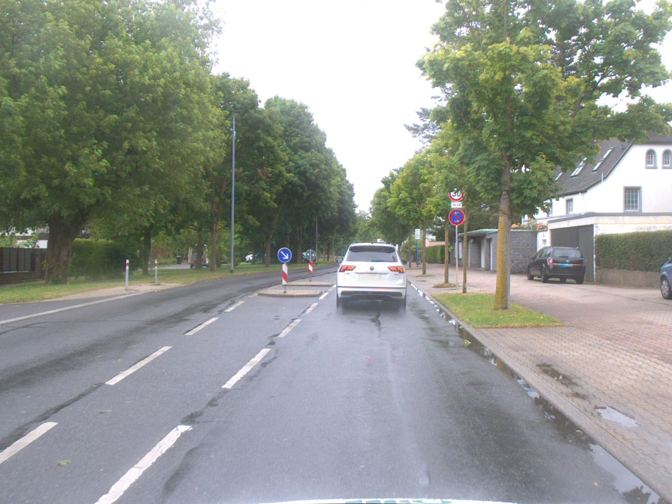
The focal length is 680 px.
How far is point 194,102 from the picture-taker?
2992 centimetres

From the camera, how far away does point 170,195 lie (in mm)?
33450

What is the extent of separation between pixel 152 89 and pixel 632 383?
76.6 feet

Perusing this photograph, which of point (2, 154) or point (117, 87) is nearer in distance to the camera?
point (2, 154)

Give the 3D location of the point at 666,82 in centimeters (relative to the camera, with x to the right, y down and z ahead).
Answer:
(728, -355, 1463)

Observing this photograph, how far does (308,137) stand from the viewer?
5084cm

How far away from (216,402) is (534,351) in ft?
16.7

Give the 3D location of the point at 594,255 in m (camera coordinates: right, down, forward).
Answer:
(11.39, 0.15, 29.39)

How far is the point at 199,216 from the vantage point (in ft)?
138

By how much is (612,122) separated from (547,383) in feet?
31.3

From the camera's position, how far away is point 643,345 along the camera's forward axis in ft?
33.1

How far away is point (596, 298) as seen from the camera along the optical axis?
18.2 metres

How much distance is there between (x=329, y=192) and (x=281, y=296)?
124ft

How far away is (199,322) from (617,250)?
18788 mm

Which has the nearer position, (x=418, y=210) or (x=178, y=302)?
(x=178, y=302)

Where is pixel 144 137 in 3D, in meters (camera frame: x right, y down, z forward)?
(-7.69, -4.38, 27.54)

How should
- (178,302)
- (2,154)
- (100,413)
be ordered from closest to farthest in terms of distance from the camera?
(100,413)
(178,302)
(2,154)

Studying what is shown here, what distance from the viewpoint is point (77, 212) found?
30.4m

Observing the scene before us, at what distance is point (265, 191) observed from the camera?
136ft

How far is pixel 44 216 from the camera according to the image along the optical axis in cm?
2892

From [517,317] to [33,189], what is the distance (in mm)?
19346

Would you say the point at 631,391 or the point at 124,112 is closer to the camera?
the point at 631,391

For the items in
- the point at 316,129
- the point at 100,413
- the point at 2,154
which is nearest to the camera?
the point at 100,413
